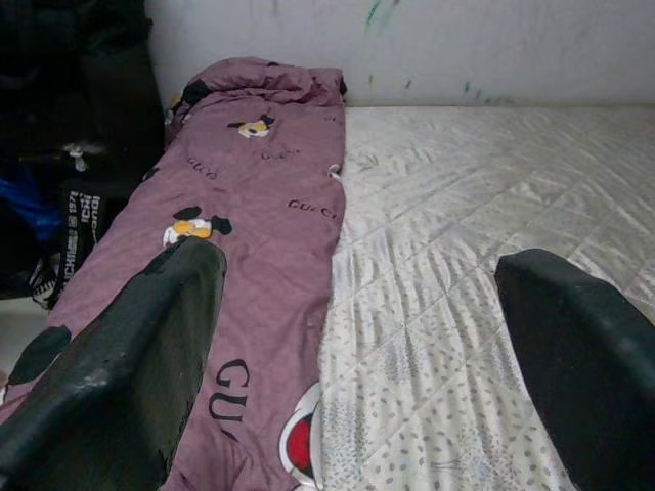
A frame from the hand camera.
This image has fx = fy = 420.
<question>i need the depth for the surface at (x=547, y=116)</question>
<answer>1.250 m</answer>
<question>whether the surface at (x=443, y=298) is farther from the viewer than the surface at (x=26, y=24)</question>
<answer>no</answer>
<question>Which one is closer to the lens, the surface at (x=405, y=187) or the surface at (x=610, y=271), in this image?</question>
<answer>the surface at (x=610, y=271)</answer>
<question>If I'm looking through this camera, how far away is the surface at (x=617, y=351)?</question>
<answer>0.062 m</answer>
<question>Work out how far the surface at (x=98, y=59) is from the camera's viewpoint.</question>
<answer>0.952 m</answer>
